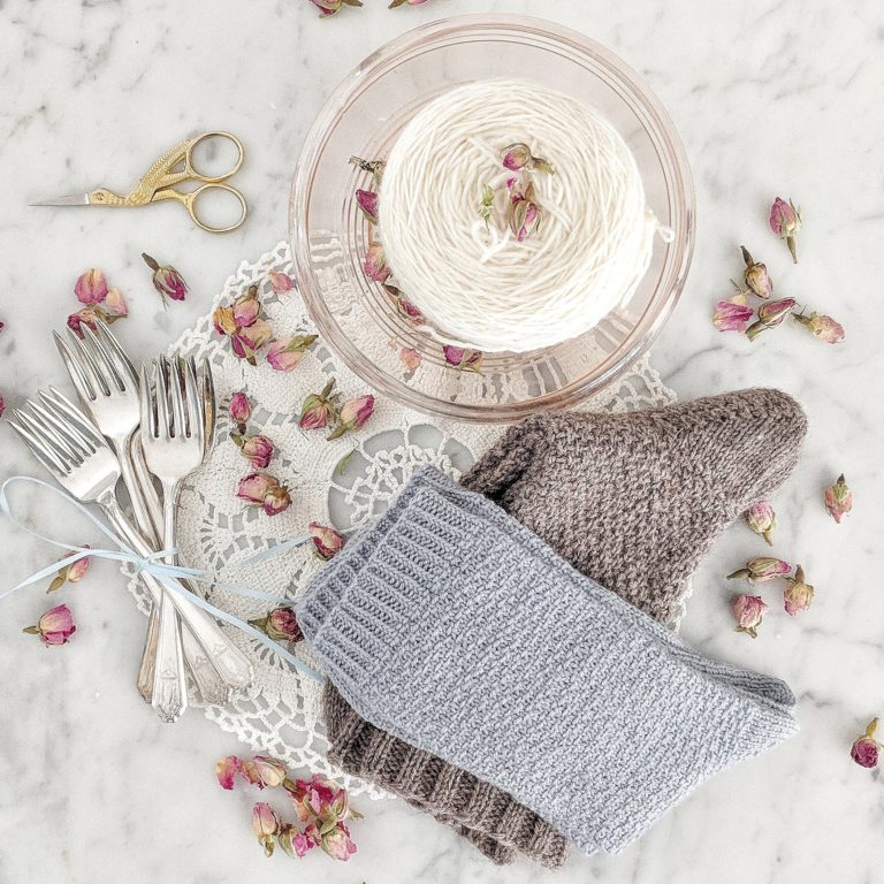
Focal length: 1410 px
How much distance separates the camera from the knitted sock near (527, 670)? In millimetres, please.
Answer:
608
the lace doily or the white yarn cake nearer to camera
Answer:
white yarn cake
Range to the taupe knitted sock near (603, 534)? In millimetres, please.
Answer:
625
